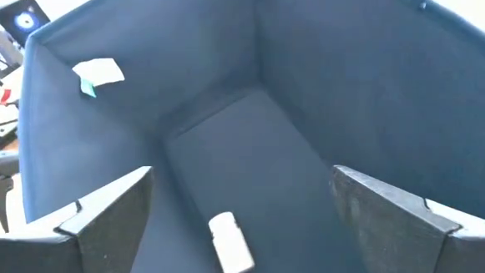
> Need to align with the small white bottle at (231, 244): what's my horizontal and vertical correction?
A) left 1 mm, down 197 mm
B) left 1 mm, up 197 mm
A)
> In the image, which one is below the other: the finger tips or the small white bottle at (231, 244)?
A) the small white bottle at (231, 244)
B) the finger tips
A)
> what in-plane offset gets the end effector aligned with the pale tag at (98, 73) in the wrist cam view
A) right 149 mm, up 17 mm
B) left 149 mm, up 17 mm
B)
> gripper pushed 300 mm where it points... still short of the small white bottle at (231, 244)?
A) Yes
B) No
B)
